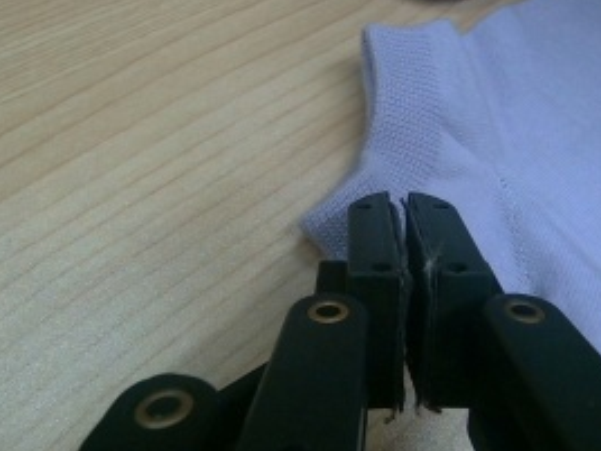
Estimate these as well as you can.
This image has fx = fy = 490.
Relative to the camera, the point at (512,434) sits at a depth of 59mm.
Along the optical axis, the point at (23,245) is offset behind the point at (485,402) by 47mm.
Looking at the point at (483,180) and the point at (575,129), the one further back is the point at (575,129).
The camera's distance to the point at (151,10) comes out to 145mm.
